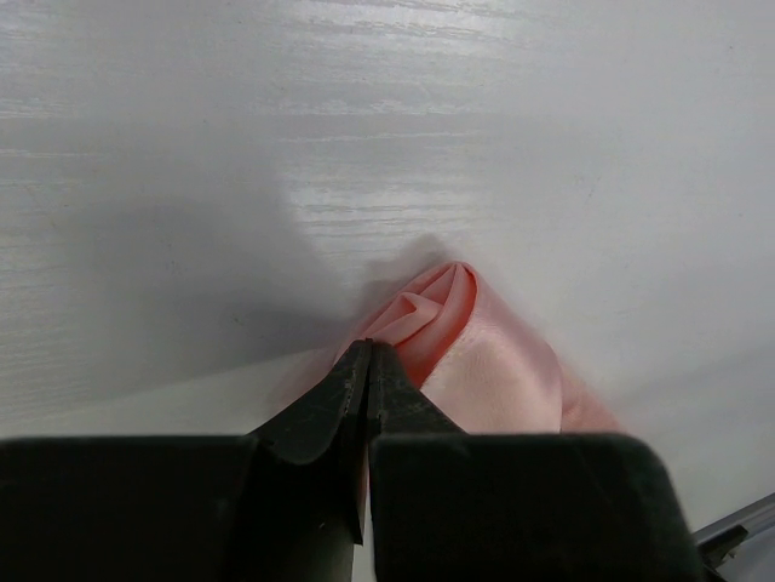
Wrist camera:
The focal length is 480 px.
Identify whether the cloth at (475, 358) is left or right of the gripper in the image.
Right
distance camera the cloth at (475, 358)
Measure in cm.
15.4 centimetres
